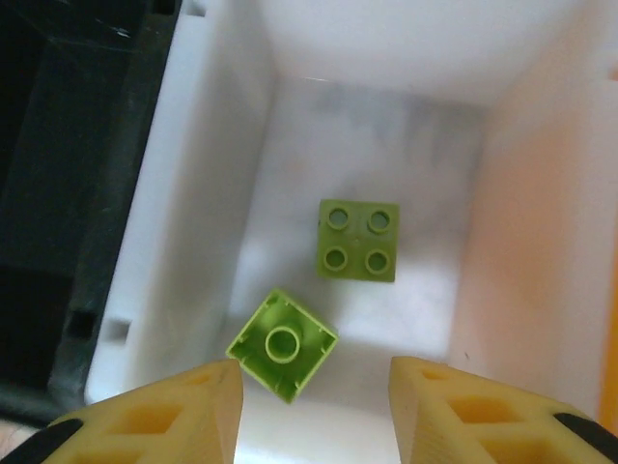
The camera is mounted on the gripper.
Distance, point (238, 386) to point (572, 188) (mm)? The real-world distance between point (238, 386) and point (572, 188) is approximately 98 mm.
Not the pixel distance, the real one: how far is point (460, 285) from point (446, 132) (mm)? distance from point (460, 285) to point (446, 132) is roughly 69 mm
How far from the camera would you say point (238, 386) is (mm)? The camera's distance to point (238, 386) comes out to 90 mm.
